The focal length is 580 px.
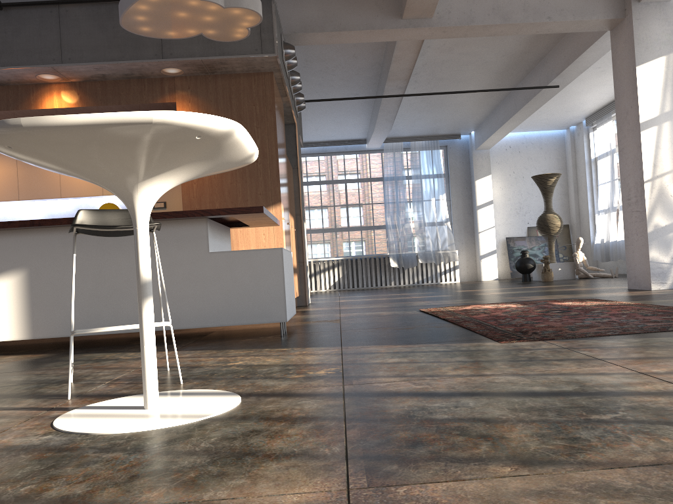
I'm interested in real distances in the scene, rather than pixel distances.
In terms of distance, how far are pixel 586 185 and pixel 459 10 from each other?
9.30 m

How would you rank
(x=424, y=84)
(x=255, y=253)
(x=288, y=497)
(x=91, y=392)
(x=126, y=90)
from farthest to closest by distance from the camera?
(x=424, y=84), (x=126, y=90), (x=255, y=253), (x=91, y=392), (x=288, y=497)

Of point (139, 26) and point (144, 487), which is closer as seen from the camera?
point (144, 487)

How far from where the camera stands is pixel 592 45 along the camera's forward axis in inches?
328

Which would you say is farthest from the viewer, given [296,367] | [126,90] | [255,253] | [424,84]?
[424,84]

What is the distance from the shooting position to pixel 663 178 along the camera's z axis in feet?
22.9

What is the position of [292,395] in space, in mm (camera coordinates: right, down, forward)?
(-256, 485, 2156)

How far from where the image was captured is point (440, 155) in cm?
1585

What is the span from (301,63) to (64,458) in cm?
902

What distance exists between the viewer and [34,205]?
707 centimetres

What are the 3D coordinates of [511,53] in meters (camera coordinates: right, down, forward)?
(2.54, -3.57, 9.83)

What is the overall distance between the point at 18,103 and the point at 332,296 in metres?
6.54

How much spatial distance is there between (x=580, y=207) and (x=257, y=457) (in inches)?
610

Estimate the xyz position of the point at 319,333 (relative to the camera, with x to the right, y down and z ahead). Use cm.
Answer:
(-31, 52, 440)

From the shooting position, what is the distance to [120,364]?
3.34 metres

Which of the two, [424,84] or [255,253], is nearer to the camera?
[255,253]

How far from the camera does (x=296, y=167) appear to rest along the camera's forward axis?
340 inches

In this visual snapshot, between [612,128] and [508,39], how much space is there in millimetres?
5622

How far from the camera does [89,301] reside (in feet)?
13.9

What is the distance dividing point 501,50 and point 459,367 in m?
8.43

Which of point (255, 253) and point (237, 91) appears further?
point (237, 91)

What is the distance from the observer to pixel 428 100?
1229 centimetres

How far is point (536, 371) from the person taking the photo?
2.32 m
